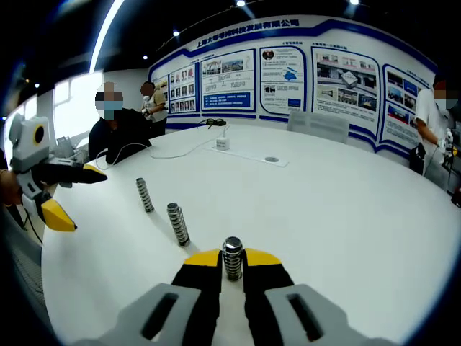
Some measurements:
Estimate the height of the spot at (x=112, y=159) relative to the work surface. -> Approx. 15mm.
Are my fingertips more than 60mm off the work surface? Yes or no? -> No.
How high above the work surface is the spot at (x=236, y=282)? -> Approx. 0mm.
